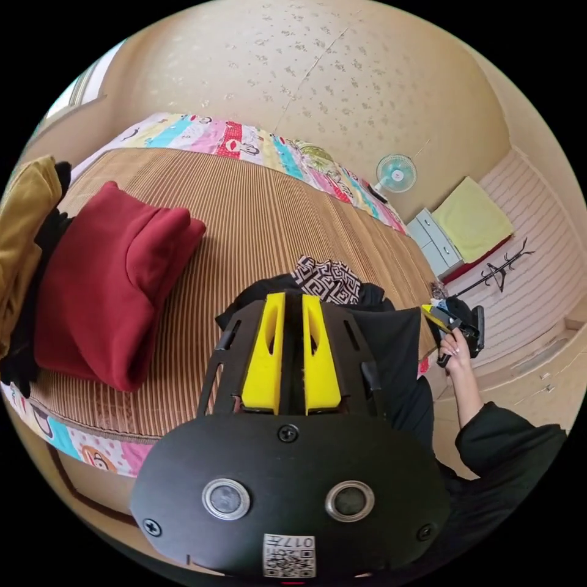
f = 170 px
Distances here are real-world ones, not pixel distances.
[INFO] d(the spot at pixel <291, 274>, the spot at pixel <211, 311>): 0.213 meters
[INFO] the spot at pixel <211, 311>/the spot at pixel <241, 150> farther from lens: The spot at pixel <241, 150>
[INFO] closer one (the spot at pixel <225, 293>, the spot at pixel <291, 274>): The spot at pixel <225, 293>
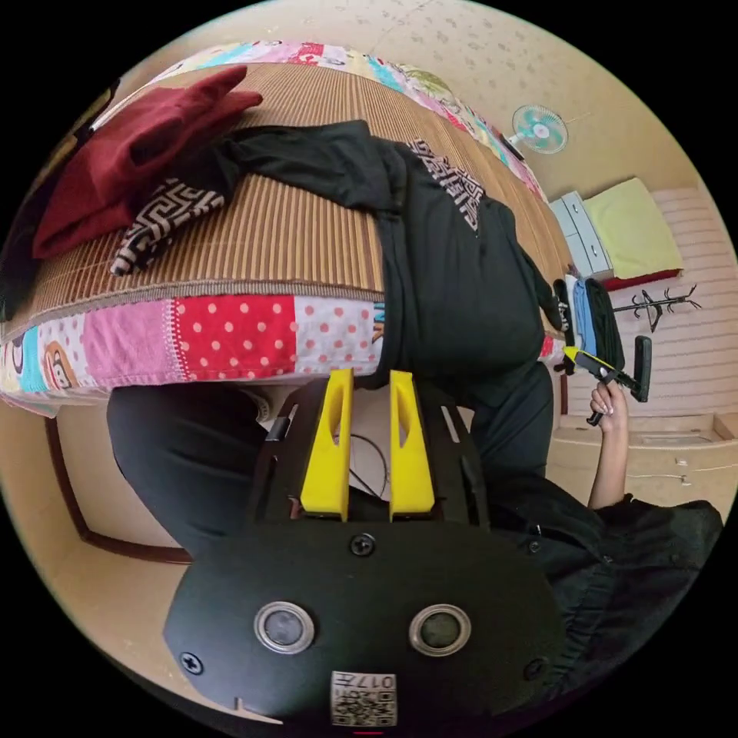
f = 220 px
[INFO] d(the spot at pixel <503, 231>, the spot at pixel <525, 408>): 0.481 meters
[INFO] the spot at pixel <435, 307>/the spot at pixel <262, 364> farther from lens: The spot at pixel <435, 307>
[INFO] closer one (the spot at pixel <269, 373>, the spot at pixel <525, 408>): The spot at pixel <269, 373>
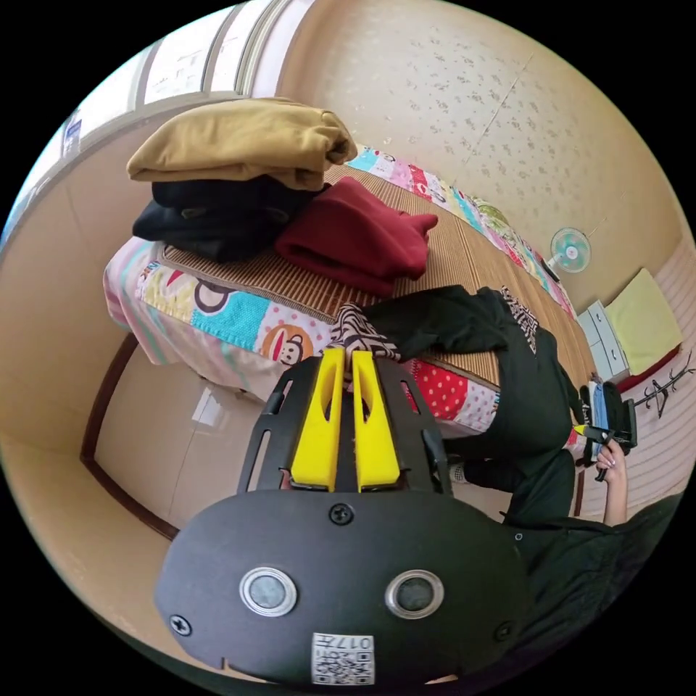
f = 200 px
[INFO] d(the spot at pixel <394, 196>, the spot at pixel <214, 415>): 1.332 meters
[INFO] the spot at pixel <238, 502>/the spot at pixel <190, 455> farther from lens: The spot at pixel <190, 455>
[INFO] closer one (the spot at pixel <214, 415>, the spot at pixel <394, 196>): The spot at pixel <394, 196>
